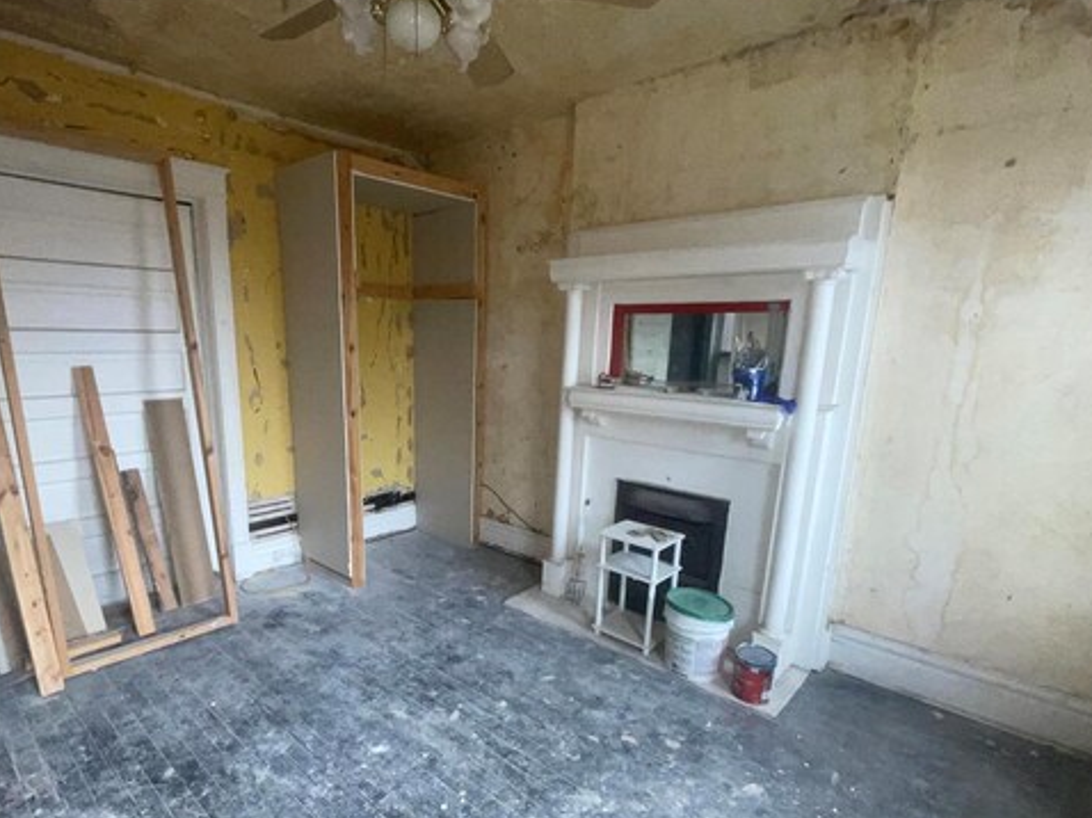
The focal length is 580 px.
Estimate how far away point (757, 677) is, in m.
2.330
